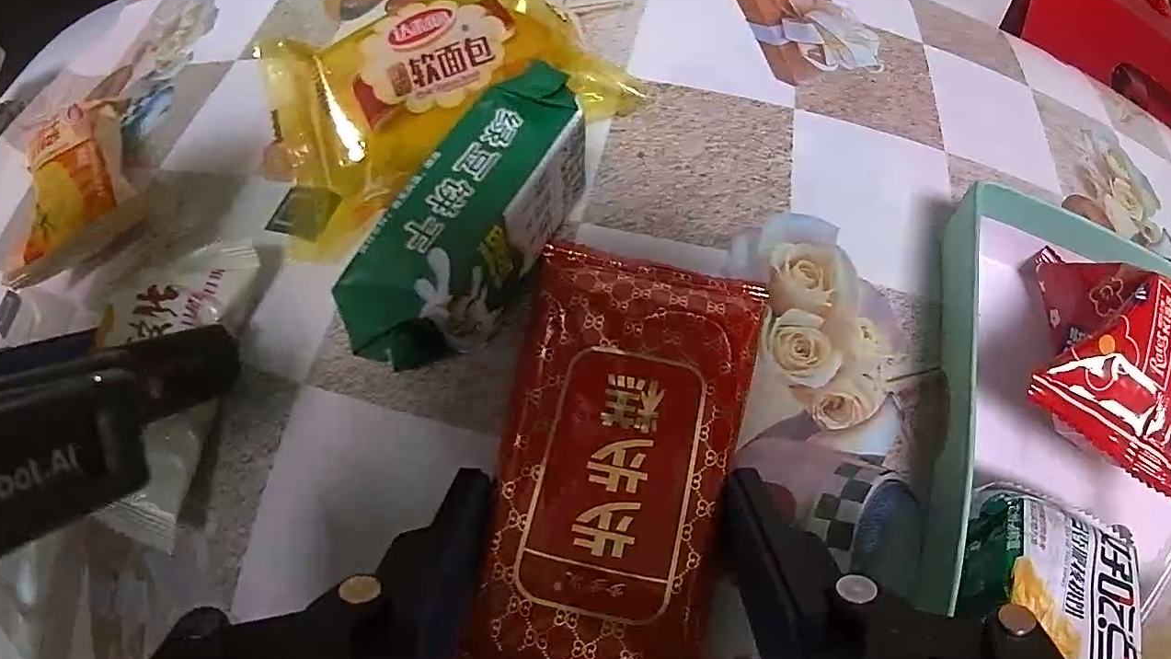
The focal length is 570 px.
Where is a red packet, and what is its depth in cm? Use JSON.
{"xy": [638, 354], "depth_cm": 13.0}
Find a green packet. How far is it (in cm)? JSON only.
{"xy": [424, 288], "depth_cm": 10.8}
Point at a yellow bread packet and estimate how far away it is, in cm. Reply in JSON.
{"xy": [362, 109], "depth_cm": 13.0}
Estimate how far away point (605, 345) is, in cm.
13.1
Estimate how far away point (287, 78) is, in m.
0.14
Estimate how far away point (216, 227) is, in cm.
16.2
